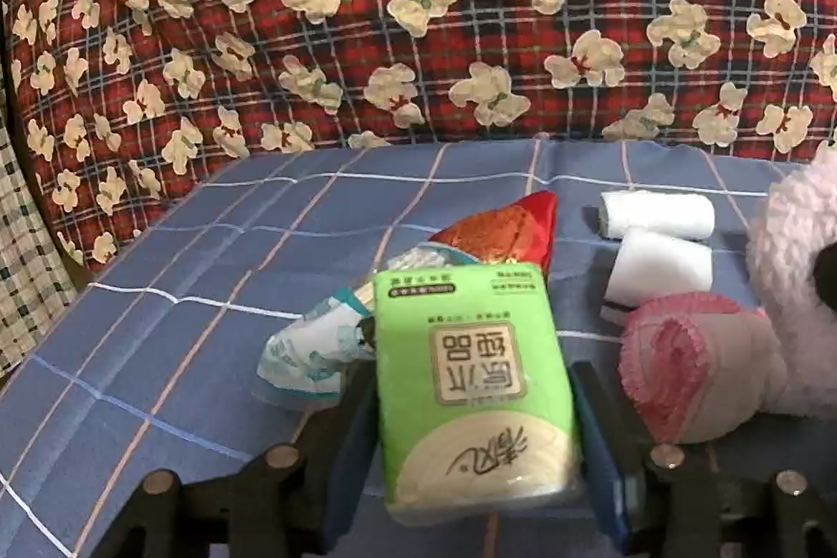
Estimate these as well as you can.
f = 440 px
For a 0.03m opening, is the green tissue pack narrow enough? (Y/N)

N

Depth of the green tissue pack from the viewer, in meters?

0.097

